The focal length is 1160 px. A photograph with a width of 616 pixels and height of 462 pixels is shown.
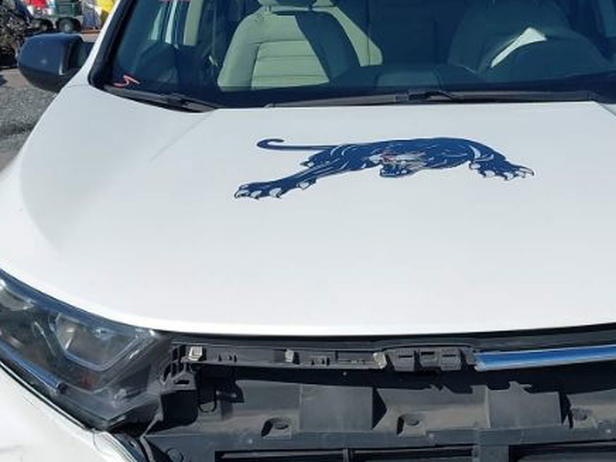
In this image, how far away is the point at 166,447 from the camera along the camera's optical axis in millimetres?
2130

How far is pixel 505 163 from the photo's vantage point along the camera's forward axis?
2.57 meters

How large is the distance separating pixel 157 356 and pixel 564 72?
1689 mm

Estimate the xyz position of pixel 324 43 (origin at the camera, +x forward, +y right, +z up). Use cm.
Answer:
(356, 5, 56)

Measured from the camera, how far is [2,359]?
232cm

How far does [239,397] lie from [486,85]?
4.67 ft

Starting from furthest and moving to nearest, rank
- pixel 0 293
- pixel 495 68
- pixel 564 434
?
pixel 495 68 > pixel 0 293 > pixel 564 434

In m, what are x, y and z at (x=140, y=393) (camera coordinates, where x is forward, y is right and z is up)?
(2.14, -0.30, -0.29)

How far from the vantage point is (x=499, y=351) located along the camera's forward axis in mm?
2002

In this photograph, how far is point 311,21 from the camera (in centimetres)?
364

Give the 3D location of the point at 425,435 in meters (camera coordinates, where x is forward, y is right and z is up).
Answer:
(2.05, 0.21, -0.36)

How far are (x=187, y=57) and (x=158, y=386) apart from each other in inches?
66.8

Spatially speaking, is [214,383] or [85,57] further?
[85,57]

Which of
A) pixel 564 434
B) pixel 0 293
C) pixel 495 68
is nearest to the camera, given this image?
pixel 564 434

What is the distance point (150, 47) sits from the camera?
12.0 ft

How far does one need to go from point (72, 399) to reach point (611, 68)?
190cm

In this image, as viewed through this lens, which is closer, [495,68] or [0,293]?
[0,293]

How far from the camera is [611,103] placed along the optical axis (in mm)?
3041

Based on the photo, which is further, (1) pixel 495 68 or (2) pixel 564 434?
(1) pixel 495 68

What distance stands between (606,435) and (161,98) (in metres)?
1.74

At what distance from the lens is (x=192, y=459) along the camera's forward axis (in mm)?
2119

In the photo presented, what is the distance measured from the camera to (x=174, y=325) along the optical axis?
2.11 meters

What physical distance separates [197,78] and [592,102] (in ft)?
3.80
